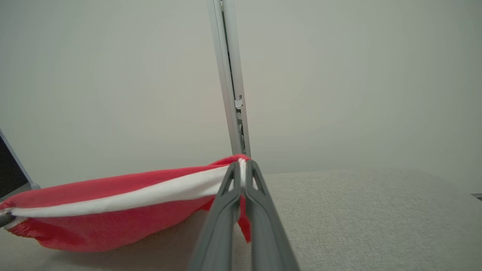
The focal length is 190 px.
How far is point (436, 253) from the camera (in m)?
0.188
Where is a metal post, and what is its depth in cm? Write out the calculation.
Location: (230, 86)
Opposite edges: (220, 79), (242, 76)
Apparent size = √((242 − 220)² + (79 − 76)²) = 22 px
Physical size ≈ 7.1 cm
Depth = focal length × physical size / apparent size = 190 × 7.1 / 22 = 61.3 cm
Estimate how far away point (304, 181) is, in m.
0.358
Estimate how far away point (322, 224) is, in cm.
24.5
